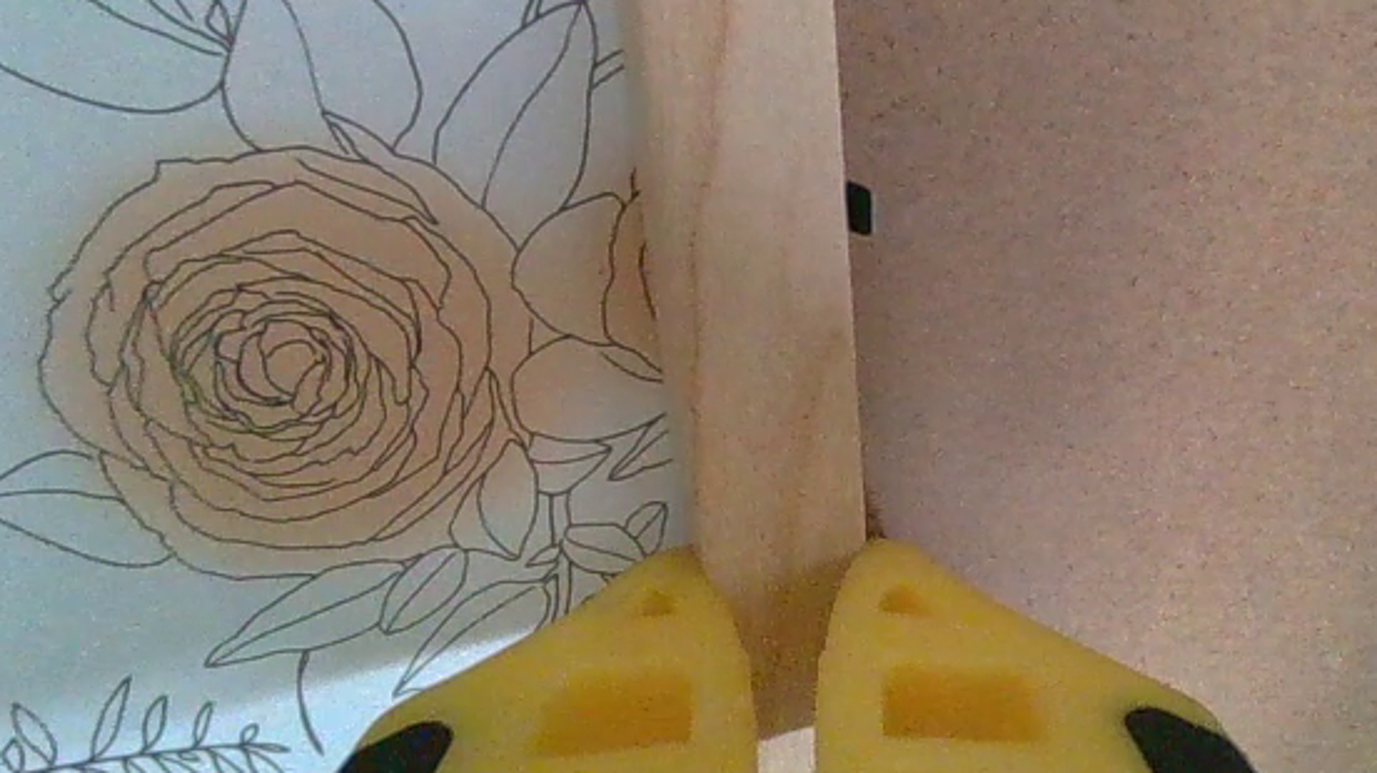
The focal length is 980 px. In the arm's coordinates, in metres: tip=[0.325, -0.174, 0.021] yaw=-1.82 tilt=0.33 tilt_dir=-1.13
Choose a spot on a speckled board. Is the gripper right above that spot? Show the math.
Speckled board: at (1183, 278)
Where the gripper would land: (769, 574)
Gap right in the image ~ 0.045 m
Gap up in the image ~ 0.028 m
Image right, in the arm's axes = (cos(yaw), sin(yaw)) = (cos(-1.82), sin(-1.82)) = (-0.247, -0.969)
Image up, in the arm's axes = (-sin(yaw), cos(yaw)) = (0.969, -0.247)
Move = gap right * image right + gap up * image up = 0.045 * (-0.247, -0.969) + 0.028 * (0.969, -0.247) = (0.016, -0.051) m
New position = tip + move = (0.325, -0.174) + (0.016, -0.051) = (0.341, -0.225) m
Distance to move = sqrt(0.016**2 + (-0.051)**2) = 0.053 m
Lined up (within 0.02 m)? 0.053 >= 0.02, so no
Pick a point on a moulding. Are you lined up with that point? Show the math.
Moulding: at (734, 153)
Where the gripper would land: (769, 574)
Gap right in the image ~ -0.004 m
Gap up in the image ~ 0.045 m
Image right, in the arm's axes = (cos(yaw), sin(yaw)) = (cos(-1.82), sin(-1.82)) = (-0.247, -0.969)
Image up, in the arm's axes = (-sin(yaw), cos(yaw)) = (0.969, -0.247)
Move = gap right * image right + gap up * image up = -0.004 * (-0.247, -0.969) + 0.045 * (0.969, -0.247) = (0.045, -0.007) m
New position = tip + move = (0.325, -0.174) + (0.045, -0.007) = (0.370, -0.181) m
Distance to move = sqrt(0.045**2 + (-0.007)**2) = 0.046 m
Lined up (within 0.02 m)? 0.046 >= 0.02, so no
